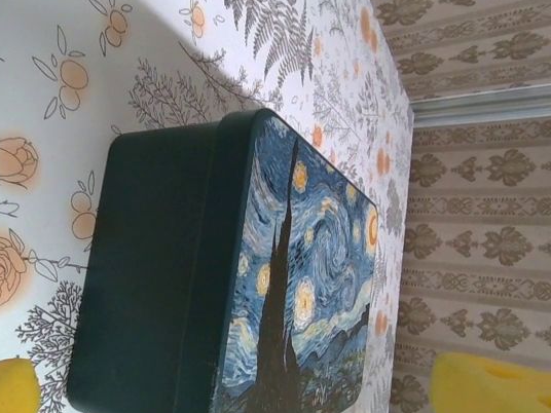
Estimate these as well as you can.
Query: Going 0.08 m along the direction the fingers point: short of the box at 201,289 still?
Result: no
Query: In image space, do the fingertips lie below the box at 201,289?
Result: yes
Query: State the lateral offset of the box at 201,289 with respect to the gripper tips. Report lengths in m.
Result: 0.010 m left
